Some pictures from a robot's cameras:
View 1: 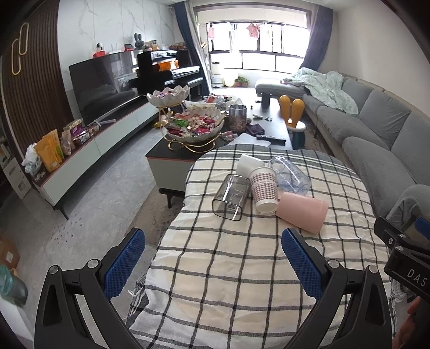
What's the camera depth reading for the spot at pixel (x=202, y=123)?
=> Approximately 72.7 centimeters.
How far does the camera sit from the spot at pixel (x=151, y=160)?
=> Approximately 76.1 centimeters.
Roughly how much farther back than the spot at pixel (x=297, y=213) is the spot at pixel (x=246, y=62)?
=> Approximately 329.1 centimeters.
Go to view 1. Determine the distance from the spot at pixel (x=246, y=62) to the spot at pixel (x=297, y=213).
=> Approximately 477.0 centimeters.
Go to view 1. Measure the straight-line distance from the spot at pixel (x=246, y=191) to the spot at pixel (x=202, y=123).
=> Approximately 48.6 centimeters.
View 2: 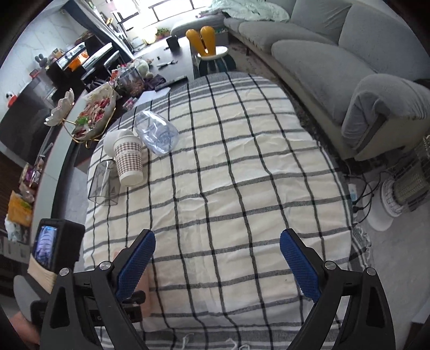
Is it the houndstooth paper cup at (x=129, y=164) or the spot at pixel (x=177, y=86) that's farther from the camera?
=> The spot at pixel (x=177, y=86).
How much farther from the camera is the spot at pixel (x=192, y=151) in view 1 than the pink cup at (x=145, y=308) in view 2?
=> 51.0 centimeters.
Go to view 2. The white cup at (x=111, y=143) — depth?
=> Approximately 31.4 centimeters.
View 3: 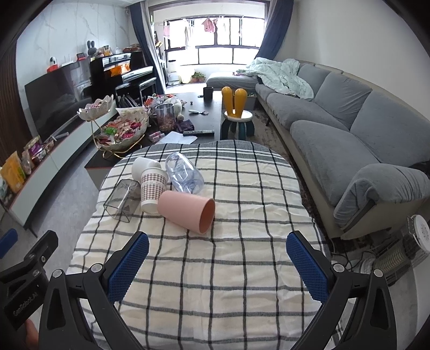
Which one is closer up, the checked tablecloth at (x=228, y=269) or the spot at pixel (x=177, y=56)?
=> The checked tablecloth at (x=228, y=269).
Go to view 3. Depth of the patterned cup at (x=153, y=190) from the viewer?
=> Approximately 34.6 centimeters.
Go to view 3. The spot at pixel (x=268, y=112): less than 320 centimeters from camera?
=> Yes.
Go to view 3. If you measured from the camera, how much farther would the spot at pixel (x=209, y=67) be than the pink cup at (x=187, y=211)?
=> Approximately 340.8 centimeters.
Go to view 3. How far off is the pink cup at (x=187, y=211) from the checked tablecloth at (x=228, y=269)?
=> Approximately 13.3 centimeters.
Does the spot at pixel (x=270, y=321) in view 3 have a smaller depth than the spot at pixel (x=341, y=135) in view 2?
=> Yes.
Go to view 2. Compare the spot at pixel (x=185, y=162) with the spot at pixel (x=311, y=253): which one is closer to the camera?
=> The spot at pixel (x=311, y=253).
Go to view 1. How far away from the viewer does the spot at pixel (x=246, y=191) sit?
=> Approximately 35.8 centimeters.
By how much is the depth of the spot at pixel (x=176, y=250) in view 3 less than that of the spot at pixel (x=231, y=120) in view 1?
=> 53.8 centimeters.
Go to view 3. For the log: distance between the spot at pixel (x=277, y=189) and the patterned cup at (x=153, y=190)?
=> Approximately 30.6 centimeters.
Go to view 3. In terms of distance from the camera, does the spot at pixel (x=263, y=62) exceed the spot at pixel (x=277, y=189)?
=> Yes.
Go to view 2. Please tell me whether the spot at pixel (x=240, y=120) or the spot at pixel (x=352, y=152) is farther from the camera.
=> The spot at pixel (x=352, y=152).
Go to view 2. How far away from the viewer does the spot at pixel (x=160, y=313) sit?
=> Approximately 21.1 centimeters.
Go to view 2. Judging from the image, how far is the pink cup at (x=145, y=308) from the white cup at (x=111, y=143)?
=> Approximately 34.7 centimeters.
